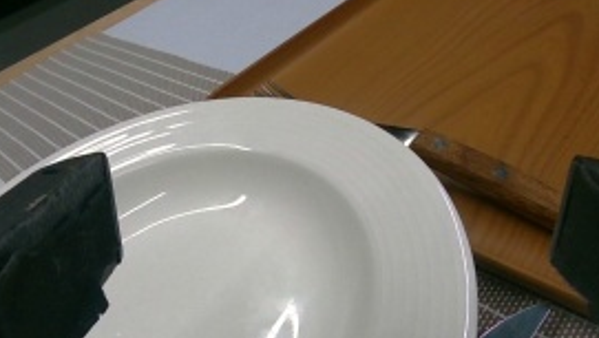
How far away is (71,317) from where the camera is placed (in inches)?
3.03

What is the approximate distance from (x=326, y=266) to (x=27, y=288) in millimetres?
121

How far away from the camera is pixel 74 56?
1.391 ft

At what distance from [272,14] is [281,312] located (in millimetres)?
293

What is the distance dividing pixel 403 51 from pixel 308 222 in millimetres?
156

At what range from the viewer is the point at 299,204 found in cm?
19.7

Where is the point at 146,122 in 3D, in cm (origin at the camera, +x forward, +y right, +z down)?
(23.7, -7.5, -2.2)

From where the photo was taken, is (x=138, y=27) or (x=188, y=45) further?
(x=138, y=27)

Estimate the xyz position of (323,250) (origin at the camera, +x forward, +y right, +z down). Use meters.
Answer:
(0.181, 0.009, 0.031)

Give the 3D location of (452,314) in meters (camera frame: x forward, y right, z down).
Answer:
(0.130, 0.042, 0.040)

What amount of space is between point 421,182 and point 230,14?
1.007 ft

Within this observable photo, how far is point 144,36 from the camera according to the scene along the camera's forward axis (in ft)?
1.396

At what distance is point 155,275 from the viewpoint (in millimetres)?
197

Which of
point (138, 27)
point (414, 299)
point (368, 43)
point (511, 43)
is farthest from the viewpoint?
point (138, 27)

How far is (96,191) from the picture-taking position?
88 millimetres

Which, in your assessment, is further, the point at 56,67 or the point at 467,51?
the point at 56,67

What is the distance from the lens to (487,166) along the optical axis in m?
0.186

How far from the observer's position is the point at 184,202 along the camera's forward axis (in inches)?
8.70

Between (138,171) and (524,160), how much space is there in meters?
0.173

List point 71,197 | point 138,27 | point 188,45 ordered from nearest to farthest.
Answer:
point 71,197
point 188,45
point 138,27

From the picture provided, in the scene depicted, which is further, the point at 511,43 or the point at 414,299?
the point at 511,43

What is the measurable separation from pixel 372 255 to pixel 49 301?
10.6 centimetres

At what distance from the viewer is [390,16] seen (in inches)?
13.52
